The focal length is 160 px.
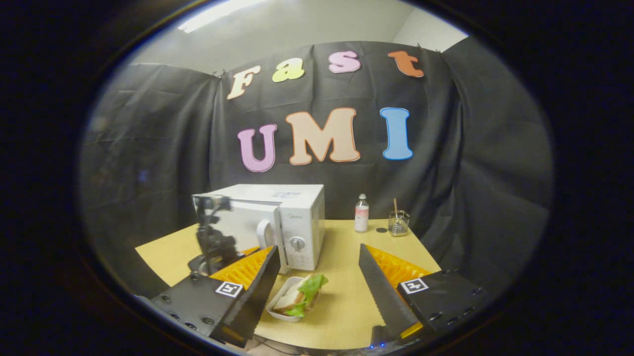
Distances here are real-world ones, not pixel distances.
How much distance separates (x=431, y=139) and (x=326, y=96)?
60.8 centimetres

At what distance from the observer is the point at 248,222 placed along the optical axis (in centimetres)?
38.7

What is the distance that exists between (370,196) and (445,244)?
0.678 m

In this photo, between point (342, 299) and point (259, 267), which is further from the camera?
point (342, 299)

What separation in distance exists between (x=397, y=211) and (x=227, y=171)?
104.1 centimetres

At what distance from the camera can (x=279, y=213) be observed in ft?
1.251

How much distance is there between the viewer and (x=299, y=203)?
394mm

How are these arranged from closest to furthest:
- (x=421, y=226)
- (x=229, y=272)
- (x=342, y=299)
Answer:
(x=229, y=272), (x=342, y=299), (x=421, y=226)

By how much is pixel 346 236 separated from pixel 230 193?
511 millimetres

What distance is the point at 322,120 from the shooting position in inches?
29.74

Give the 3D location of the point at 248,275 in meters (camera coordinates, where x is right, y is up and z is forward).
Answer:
(-0.051, -0.077, 0.087)

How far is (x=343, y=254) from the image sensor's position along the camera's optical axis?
503 mm

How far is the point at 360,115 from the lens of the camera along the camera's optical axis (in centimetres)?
71.4

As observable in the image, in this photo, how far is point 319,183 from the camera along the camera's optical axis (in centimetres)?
81.3

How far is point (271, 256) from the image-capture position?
11.9 cm

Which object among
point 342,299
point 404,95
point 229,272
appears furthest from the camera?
point 404,95

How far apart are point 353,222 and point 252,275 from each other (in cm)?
75.2

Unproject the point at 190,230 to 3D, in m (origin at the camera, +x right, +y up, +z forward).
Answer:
(-0.708, -0.308, 0.616)

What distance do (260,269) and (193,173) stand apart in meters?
1.144

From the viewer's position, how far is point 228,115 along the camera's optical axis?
88.8 centimetres

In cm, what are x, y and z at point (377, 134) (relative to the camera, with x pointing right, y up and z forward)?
(28.2, 26.2, 71.5)

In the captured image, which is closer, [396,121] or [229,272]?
[229,272]

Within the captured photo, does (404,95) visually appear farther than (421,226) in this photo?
No
